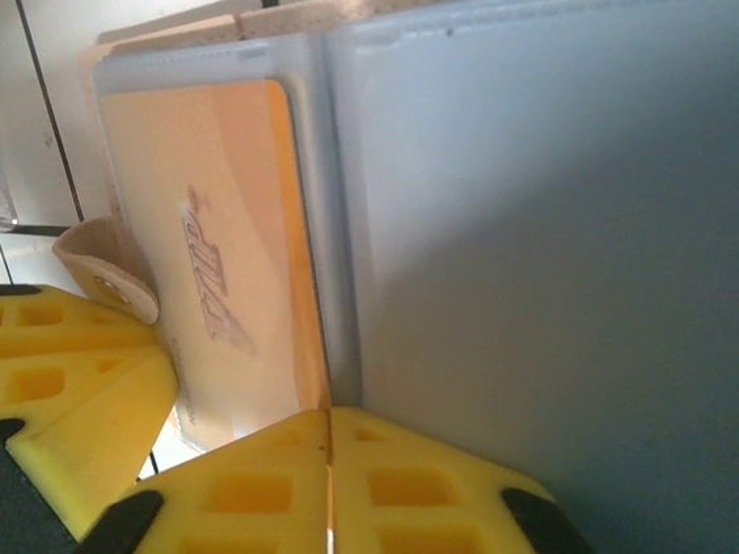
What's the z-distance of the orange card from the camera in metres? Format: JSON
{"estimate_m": 0.095}
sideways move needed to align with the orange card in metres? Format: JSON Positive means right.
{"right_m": -0.023}
